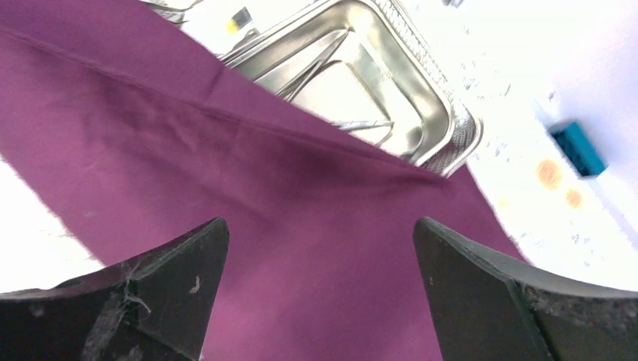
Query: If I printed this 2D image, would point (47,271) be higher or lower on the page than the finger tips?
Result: Lower
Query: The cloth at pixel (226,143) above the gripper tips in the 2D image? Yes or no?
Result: Yes
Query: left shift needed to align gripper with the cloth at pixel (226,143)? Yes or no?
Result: Yes
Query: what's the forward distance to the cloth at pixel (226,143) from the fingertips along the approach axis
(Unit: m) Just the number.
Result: 0.103
